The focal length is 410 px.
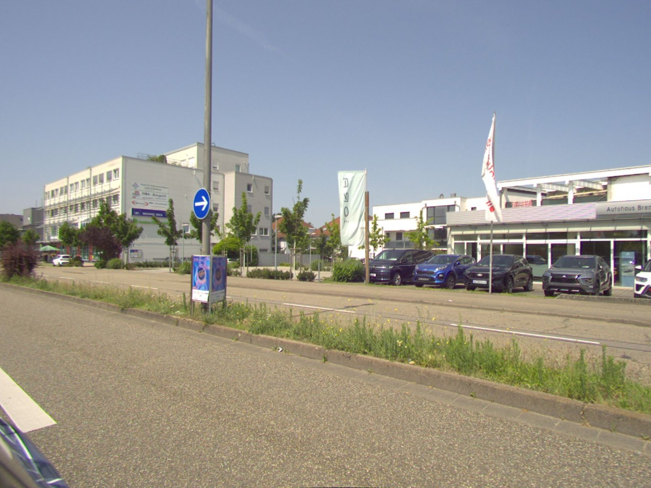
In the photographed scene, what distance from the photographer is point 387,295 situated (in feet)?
50.2

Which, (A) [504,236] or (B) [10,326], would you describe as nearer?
(B) [10,326]

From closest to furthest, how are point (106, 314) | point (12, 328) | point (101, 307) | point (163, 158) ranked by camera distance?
point (12, 328) → point (106, 314) → point (101, 307) → point (163, 158)

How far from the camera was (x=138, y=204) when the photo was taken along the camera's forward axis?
186ft

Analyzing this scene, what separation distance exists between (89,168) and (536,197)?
70276 mm

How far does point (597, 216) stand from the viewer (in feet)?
68.3

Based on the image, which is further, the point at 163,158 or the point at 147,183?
the point at 163,158

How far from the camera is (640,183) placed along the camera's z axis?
2353 centimetres

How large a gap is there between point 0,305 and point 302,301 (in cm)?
883

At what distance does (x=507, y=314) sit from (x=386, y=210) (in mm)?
51021

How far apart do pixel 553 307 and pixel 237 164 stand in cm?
6256

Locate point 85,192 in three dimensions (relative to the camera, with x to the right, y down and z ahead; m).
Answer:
(-37.00, -7.83, 64.58)

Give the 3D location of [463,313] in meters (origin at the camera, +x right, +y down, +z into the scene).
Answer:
(3.83, 1.87, 11.08)

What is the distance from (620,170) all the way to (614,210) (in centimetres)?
574

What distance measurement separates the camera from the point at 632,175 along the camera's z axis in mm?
23808

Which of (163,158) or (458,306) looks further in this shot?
(163,158)

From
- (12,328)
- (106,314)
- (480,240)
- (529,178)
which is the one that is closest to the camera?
(12,328)

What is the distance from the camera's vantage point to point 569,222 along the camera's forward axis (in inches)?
839

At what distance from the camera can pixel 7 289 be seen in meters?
17.4

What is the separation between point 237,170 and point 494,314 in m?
62.7

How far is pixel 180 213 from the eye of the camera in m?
60.9

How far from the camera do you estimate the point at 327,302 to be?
13.8 m

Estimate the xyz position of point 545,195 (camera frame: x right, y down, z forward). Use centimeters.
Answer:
(1770, -374, 3176)
